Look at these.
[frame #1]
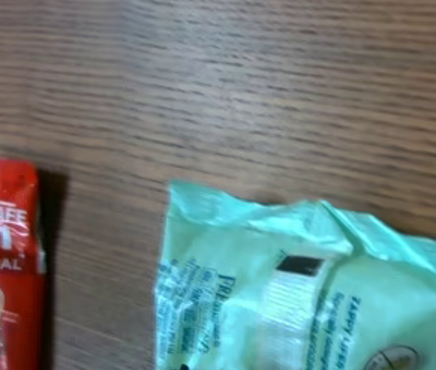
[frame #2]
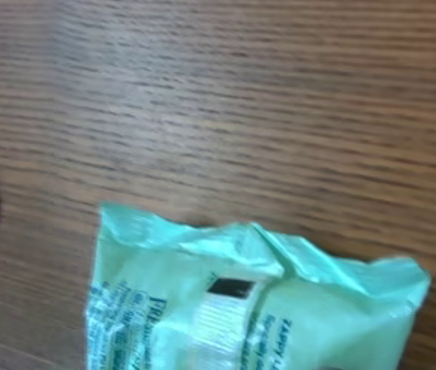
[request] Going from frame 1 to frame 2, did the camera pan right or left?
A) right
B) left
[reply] A)
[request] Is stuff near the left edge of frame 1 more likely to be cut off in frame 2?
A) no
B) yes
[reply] B)
